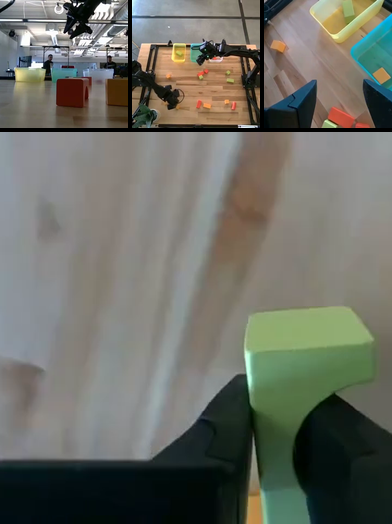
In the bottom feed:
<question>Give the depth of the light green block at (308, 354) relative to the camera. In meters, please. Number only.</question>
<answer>0.076</answer>
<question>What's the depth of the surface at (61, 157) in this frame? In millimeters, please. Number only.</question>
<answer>107</answer>
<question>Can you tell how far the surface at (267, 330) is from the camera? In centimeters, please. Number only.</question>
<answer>8.8</answer>
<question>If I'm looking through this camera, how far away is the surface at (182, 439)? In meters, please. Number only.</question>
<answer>0.067</answer>
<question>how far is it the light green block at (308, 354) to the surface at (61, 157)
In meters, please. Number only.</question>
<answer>0.090</answer>
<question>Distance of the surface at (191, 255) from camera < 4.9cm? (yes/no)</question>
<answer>No</answer>
